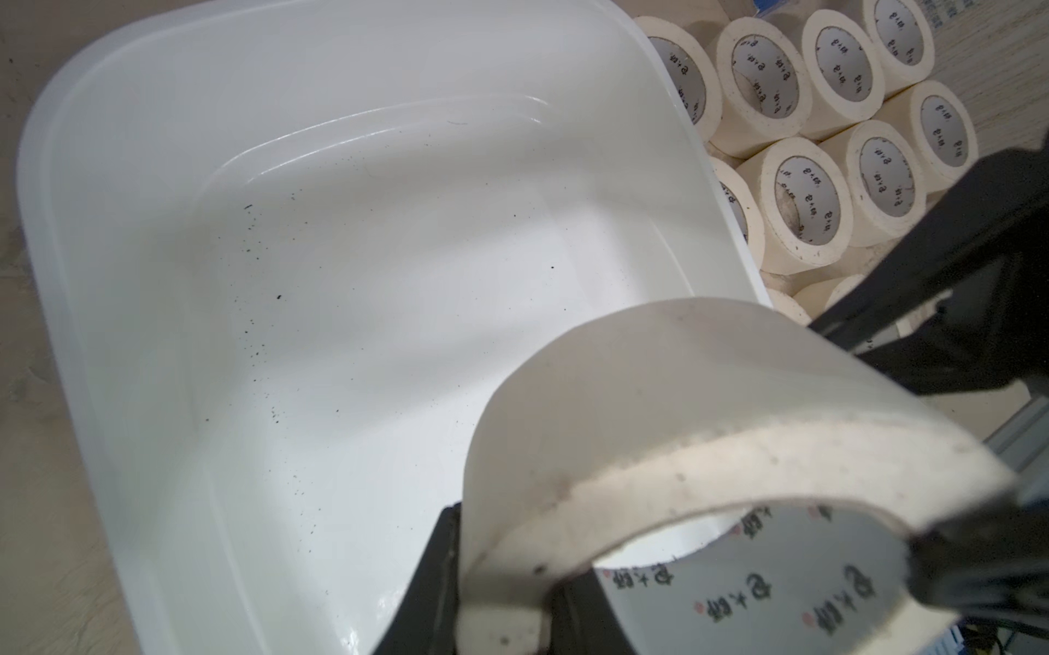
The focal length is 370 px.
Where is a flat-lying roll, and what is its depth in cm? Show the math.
Location: (748, 210)
Edge pixels: (723, 162), (764, 252)
Apparent span = √((764 − 723)² + (252 − 162)²) = 99 px
Actual span ≈ 8.0 cm
Depth = focal length × actual span ÷ apparent span = 370 × 8.0 ÷ 99 = 29.9 cm
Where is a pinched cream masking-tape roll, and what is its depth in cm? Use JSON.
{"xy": [926, 114], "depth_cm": 41.1}
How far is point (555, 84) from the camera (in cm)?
24.9
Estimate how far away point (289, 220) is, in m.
0.24
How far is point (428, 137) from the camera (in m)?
0.27
